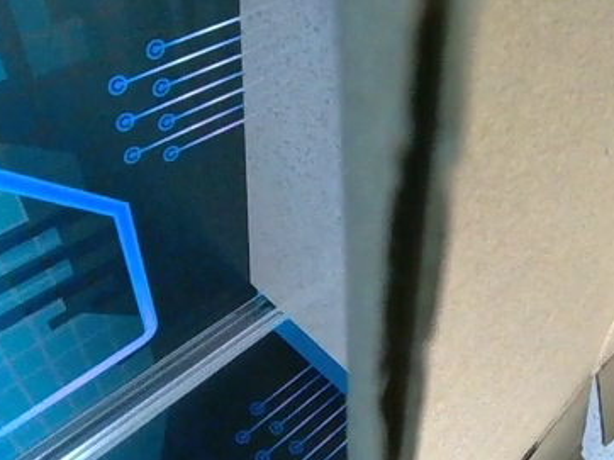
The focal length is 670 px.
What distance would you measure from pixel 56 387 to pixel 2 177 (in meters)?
0.286

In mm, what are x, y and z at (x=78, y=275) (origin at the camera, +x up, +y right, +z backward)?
(-46, -220, -660)

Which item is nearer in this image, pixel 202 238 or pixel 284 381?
pixel 202 238

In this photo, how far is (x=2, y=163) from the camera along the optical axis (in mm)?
536

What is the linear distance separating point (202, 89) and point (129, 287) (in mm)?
230

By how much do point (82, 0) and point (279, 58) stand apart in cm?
16.4

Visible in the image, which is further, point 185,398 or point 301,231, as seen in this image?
point 185,398

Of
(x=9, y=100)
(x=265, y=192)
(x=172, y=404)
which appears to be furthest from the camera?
(x=172, y=404)

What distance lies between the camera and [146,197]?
661 mm

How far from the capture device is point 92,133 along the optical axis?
1.889 feet

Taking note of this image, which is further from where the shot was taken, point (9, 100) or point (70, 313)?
point (70, 313)

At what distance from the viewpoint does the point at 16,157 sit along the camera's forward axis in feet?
1.772

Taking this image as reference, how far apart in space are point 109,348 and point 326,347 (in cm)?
25.1

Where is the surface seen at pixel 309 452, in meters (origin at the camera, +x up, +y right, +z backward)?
(-0.275, 0.003, -0.801)

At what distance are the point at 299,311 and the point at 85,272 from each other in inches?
10.33

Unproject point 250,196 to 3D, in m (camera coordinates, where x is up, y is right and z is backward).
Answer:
(0.037, -0.063, -0.764)

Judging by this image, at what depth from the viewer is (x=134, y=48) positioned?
0.558 metres

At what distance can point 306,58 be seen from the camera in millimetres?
567

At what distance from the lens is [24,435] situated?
29.02 inches

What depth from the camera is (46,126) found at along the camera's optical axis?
544 mm

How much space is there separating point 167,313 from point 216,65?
0.309 metres

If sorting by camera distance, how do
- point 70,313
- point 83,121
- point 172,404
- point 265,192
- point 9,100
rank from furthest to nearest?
point 172,404, point 265,192, point 70,313, point 83,121, point 9,100

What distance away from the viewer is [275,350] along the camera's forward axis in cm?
90.4
